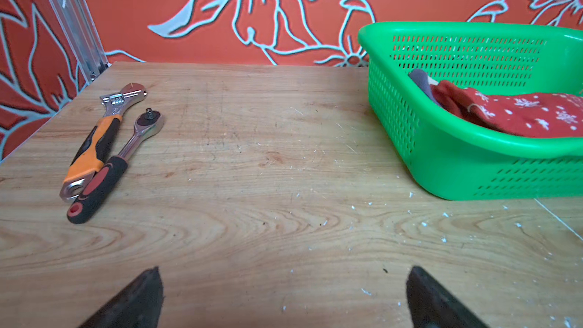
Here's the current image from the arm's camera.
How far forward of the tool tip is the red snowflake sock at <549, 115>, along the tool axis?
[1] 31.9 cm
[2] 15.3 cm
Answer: 2
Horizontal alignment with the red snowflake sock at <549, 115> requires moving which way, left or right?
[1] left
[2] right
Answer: 2
